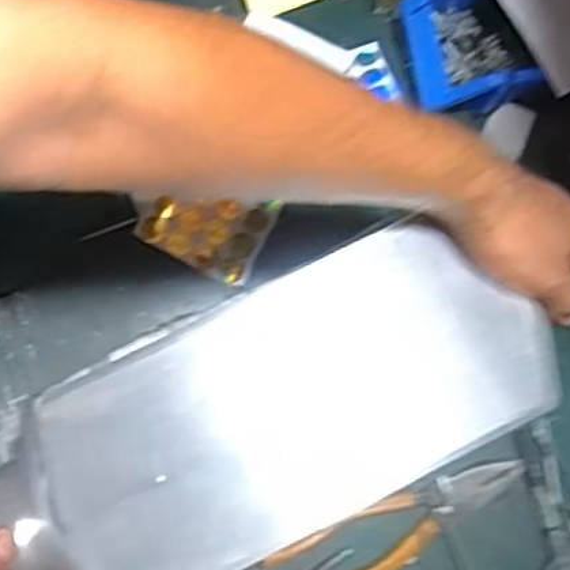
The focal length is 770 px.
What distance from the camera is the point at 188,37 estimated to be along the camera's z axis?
28.4 cm

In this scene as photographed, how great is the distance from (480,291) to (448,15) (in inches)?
13.64

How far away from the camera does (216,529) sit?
0.45 meters

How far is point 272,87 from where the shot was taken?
0.31 meters

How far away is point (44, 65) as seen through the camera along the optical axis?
0.805ft

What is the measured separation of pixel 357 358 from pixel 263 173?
6.50 inches

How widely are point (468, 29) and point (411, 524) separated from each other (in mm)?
423

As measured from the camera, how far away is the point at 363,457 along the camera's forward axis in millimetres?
470

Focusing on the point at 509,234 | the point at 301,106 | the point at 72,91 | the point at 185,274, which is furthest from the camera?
the point at 185,274

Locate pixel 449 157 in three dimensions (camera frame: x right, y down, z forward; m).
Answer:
(0.080, -0.065, 0.398)

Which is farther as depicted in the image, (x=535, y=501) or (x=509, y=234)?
(x=535, y=501)

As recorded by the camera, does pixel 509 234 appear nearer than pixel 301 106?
No

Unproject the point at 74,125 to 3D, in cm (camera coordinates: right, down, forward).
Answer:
(-7.8, -5.8, 27.4)

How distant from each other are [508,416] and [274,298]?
0.465ft

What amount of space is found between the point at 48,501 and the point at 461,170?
0.937 ft

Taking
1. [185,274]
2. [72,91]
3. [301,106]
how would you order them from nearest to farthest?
[72,91], [301,106], [185,274]

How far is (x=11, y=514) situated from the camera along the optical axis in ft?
1.56

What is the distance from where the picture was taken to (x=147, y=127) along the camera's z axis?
291mm

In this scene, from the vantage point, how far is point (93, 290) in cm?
65.4

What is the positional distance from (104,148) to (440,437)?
0.27 metres

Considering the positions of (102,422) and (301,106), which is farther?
(102,422)

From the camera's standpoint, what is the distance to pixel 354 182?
0.39 metres

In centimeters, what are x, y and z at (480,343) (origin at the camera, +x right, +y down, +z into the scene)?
(10.8, 2.9, 48.0)
